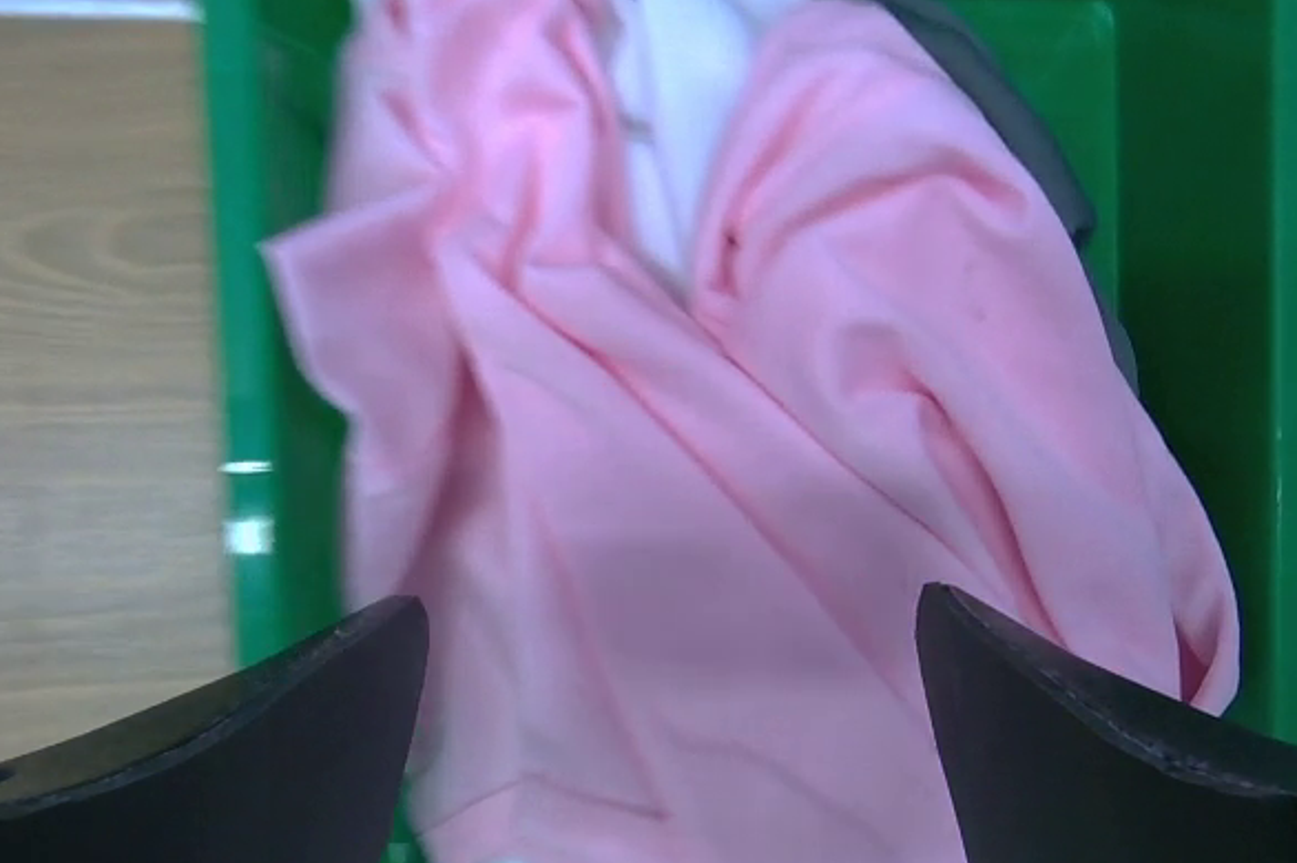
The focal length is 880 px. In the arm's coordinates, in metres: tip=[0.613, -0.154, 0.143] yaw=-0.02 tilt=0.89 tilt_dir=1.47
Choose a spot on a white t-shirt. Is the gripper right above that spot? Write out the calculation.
White t-shirt: pixel (685, 69)
Spot straight below the gripper: (655, 583)
Offset right in the image ≈ 0.008 m
Offset up in the image ≈ 0.118 m
Image right, in the arm's axes = (cos(yaw), sin(yaw)) = (cos(-0.02), sin(-0.02)) = (1.000, -0.020)
Image up, in the arm's axes = (-sin(yaw), cos(yaw)) = (0.020, 1.000)
Move = offset right · image right + offset up · image up = 0.008 · (1.000, -0.020) + 0.118 · (0.020, 1.000) = (0.010, 0.118) m
Goal = tip + move = (0.613, -0.154) + (0.010, 0.118) = (0.623, -0.036) m
Distance to move = √(0.010² + 0.118²) = 0.118 m
Lined up (within 0.02 m)? 0.118 ≥ 0.02, so no
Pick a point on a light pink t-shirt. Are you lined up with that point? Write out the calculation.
Light pink t-shirt: pixel (740, 512)
Spot straight below the gripper: (655, 583)
Offset right in the image ≈ 0.020 m
Offset up in the image ≈ 0.015 m
Image right, in the arm's axes = (cos(yaw), sin(yaw)) = (cos(-0.02), sin(-0.02)) = (1.000, -0.020)
Image up, in the arm's axes = (-sin(yaw), cos(yaw)) = (0.020, 1.000)
Move = offset right · image right + offset up · image up = 0.020 · (1.000, -0.020) + 0.015 · (0.020, 1.000) = (0.020, 0.015) m
Goal = tip + move = (0.613, -0.154) + (0.020, 0.015) = (0.633, -0.139) m
Distance to move = √(0.020² + 0.015²) = 0.025 m
Lined up (within 0.02 m)? 0.025 ≥ 0.02, so no
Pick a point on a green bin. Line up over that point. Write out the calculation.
Green bin: pixel (1205, 290)
Spot straight below the gripper: (655, 583)
Offset right in the image ≈ 0.134 m
Offset up in the image ≈ 0.068 m
Image right, in the arm's axes = (cos(yaw), sin(yaw)) = (cos(-0.02), sin(-0.02)) = (1.000, -0.020)
Image up, in the arm's axes = (-sin(yaw), cos(yaw)) = (0.020, 1.000)
Move = offset right · image right + offset up · image up = 0.134 · (1.000, -0.020) + 0.068 · (0.020, 1.000) = (0.135, 0.065) m
Goal = tip + move = (0.613, -0.154) + (0.135, 0.065) = (0.748, -0.089) m
Distance to move = √(0.135² + 0.065²) = 0.150 m
Lined up to begin with (within 0.02 m)? 0.150 ≥ 0.02, so no
